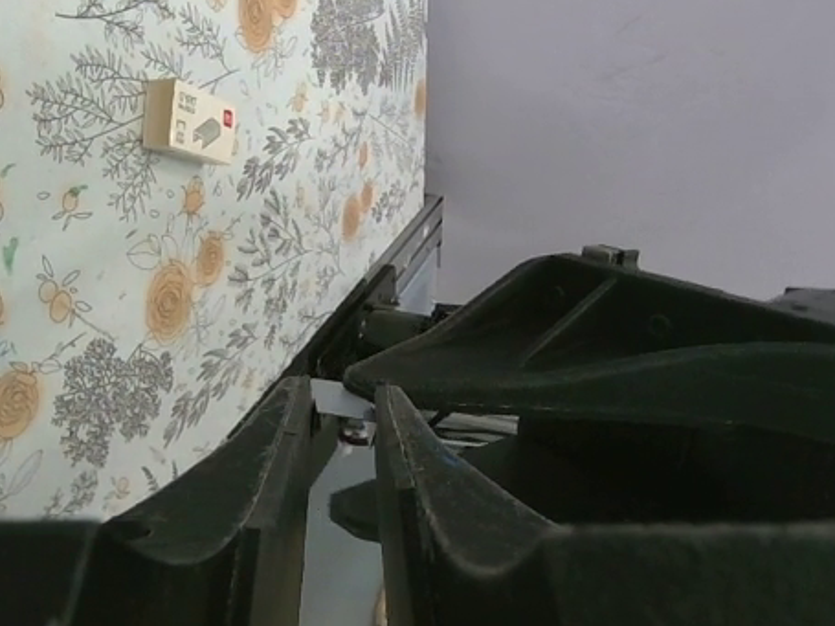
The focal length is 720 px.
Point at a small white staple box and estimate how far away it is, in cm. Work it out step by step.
Position in the image: (189, 123)
Edges: (182, 154), (196, 88)
Size in pixels = sqrt((196 - 182)**2 + (154 - 88)**2) = 67 px
Actual size ~ 3.2 cm
Depth = focal length * actual size / size in pixels = 720 * 3.2 / 67 = 34.4 cm
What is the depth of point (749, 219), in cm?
74.9
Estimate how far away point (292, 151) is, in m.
0.473
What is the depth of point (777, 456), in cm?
17.2
